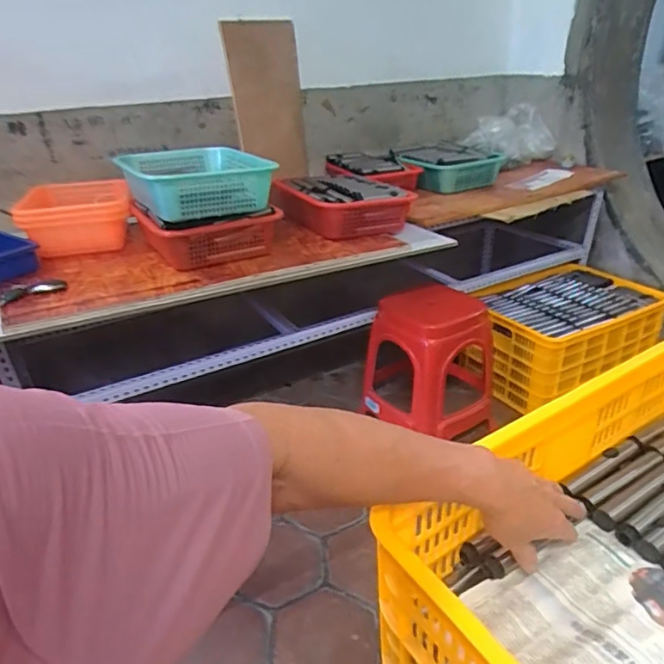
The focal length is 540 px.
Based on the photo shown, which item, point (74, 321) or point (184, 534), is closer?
point (184, 534)

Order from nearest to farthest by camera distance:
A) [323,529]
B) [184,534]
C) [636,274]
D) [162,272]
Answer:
[184,534]
[162,272]
[323,529]
[636,274]

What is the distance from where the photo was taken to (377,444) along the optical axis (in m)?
0.43

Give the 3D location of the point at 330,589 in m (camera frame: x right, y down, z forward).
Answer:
(-0.003, 0.575, 1.207)

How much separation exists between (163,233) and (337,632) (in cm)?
90.1

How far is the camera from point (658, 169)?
2.12 metres

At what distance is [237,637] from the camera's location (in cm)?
111.6

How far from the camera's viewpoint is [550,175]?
1871mm

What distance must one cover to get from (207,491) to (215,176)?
0.91 metres

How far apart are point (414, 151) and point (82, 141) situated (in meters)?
1.06

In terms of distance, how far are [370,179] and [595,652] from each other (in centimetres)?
144.7

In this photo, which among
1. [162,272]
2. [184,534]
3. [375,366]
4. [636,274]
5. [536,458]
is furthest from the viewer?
[636,274]

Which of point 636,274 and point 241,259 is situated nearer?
point 241,259

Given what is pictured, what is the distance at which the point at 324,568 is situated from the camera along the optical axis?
1.26m

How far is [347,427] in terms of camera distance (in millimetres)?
426

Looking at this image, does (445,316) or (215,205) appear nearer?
(215,205)

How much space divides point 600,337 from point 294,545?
1.10 metres

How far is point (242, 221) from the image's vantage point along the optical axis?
3.897ft

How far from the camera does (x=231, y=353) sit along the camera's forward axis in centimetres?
147.4

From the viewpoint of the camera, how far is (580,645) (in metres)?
0.50

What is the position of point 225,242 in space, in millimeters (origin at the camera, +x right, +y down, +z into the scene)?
(-234, -196, 1190)

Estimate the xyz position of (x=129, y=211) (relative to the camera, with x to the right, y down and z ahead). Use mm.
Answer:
(-467, -279, 1248)

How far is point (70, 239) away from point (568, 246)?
5.793 feet
